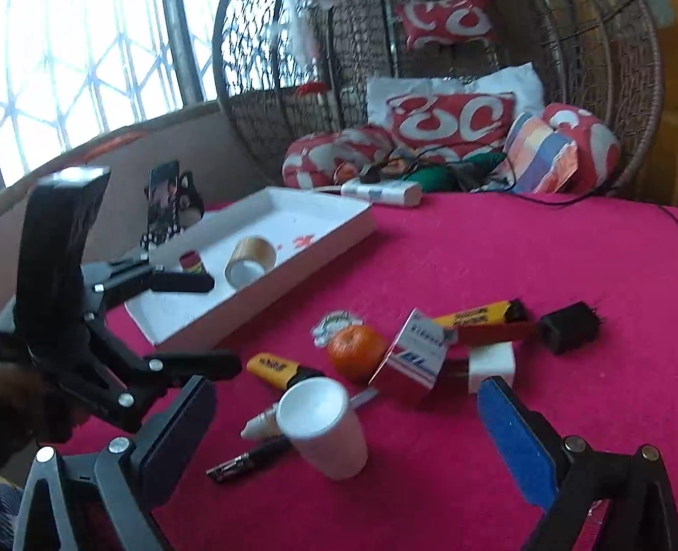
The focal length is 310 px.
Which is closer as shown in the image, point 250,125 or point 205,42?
point 250,125

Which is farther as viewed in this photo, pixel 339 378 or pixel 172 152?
pixel 172 152

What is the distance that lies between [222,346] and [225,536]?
0.18 metres

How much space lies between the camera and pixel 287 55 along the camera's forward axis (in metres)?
0.73

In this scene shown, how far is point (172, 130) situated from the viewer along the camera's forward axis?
2.170 ft

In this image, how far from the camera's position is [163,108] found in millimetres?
803

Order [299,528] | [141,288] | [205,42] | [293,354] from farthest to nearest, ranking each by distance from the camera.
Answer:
[205,42], [293,354], [141,288], [299,528]

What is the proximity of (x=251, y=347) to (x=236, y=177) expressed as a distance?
0.74 metres

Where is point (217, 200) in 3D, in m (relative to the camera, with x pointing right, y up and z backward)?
(-0.346, 0.215, -0.825)

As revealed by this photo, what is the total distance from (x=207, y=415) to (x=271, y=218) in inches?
18.54

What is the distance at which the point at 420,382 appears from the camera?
16.3 centimetres

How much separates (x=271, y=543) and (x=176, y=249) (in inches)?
17.37

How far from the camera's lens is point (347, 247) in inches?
14.43

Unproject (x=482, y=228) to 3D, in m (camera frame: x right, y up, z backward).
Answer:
(0.183, 0.061, -0.367)

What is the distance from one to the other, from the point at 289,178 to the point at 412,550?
645mm

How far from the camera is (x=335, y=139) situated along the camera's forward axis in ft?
2.19

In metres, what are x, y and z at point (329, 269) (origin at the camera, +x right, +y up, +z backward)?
(-0.011, 0.007, -0.361)

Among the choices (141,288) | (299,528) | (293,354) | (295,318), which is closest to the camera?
(299,528)

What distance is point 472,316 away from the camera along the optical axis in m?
0.22

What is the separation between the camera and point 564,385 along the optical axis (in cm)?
16.1

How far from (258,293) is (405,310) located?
13.6 cm

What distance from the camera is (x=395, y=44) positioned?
2.838 ft

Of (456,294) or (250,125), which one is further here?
(250,125)
